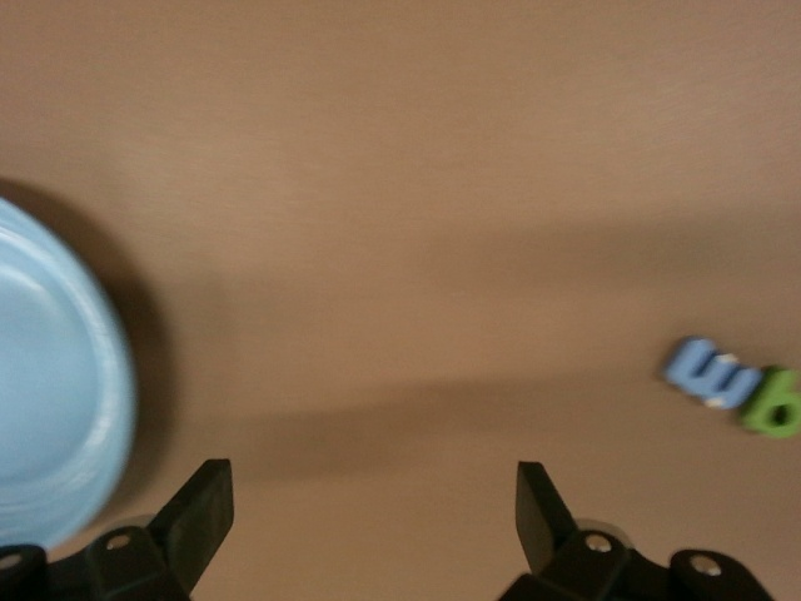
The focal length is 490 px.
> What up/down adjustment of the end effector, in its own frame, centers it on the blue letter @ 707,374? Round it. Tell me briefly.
2 centimeters up in the wrist view.
